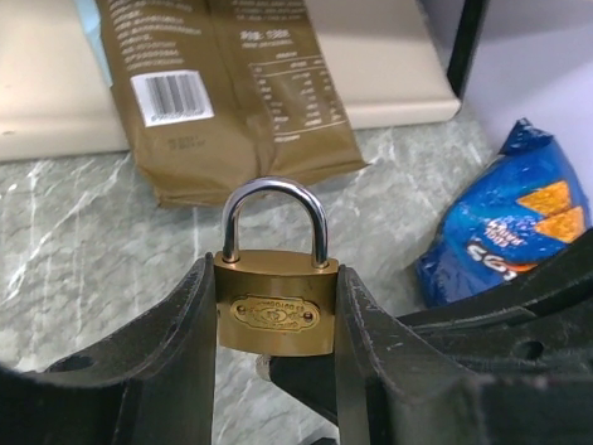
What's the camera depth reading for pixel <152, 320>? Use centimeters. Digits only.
10.0

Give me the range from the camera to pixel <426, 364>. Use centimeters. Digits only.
7.7

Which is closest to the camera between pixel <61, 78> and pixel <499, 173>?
pixel <61, 78>

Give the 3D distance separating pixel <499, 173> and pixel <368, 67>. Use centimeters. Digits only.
18.8

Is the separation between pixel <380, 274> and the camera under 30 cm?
no

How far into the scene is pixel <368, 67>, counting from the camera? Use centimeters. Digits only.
48.3

